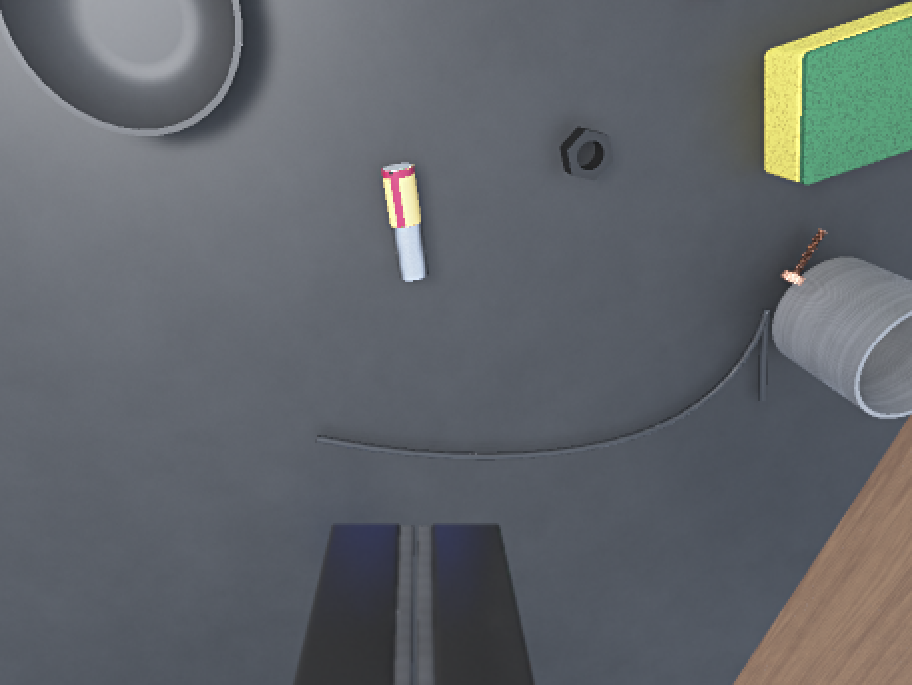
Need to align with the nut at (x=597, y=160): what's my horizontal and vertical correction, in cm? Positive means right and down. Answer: [11, 0]
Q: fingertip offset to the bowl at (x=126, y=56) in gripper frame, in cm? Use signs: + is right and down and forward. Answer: [-14, -6, 29]
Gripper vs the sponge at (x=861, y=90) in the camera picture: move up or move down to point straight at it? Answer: up
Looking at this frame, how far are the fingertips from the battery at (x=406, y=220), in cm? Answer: 29
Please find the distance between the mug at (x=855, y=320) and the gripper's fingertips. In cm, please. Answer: 40
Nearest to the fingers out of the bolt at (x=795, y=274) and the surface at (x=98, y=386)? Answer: surface at (x=98, y=386)
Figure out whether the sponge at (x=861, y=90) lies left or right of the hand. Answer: right
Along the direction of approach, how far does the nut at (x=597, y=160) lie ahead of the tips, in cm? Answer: 32
